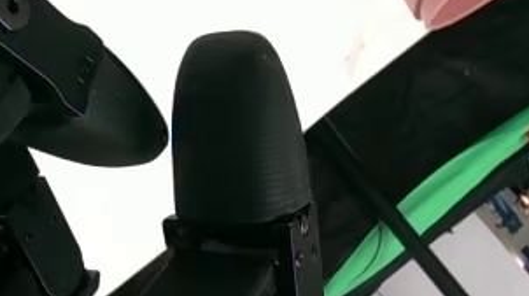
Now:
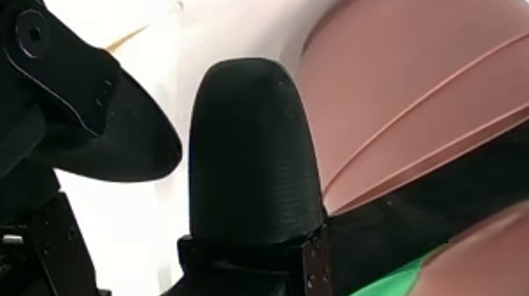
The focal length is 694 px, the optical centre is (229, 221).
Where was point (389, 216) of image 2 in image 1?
[468, 84]
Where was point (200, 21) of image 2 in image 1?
out of view
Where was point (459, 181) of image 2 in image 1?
out of view
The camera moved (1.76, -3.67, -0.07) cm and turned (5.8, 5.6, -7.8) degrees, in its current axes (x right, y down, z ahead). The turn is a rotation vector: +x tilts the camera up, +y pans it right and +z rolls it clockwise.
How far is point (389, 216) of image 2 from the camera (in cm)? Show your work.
Same point in image 1: (468, 84)
Lens distortion: small
Corrected for the turn = (468, 84) rotated by (-5.8, -5.6, 7.8) degrees = (403, 186)
Disparity in y = 186 − 216 = -30 px
Pixels from centre = 186 − 221 = -35 px
Depth = (focal length × move down − pixels from centre × move ahead) / disparity = (694 × (-3.67) − (-35) × (-0.07)) / (-30) = (-2546.98 − 2.45) / (-30) = -2549.43 / (-30) = 85.0 cm
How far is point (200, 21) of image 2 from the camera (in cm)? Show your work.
Same point in image 1: out of view, so can't triangulate
Depth by eye ≈ 23.4 cm
